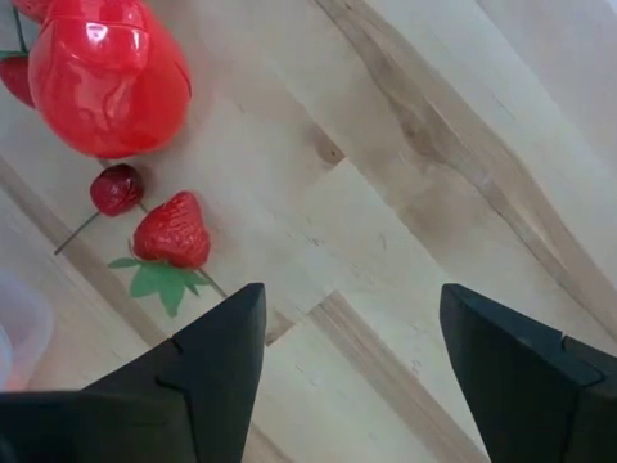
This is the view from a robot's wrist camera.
**Camera distance of pixel (590,147)?
Options: 2.0 centimetres | 18.6 centimetres | 4.2 centimetres | 8.8 centimetres**
18.6 centimetres

**Guess how far pixel (347,143) is from the lens.
Options: 19.1 centimetres | 9.6 centimetres | 38.3 centimetres**
19.1 centimetres

**Is pixel (277,254) more distant from the camera than 10 centimetres?
Options: No | Yes**
Yes

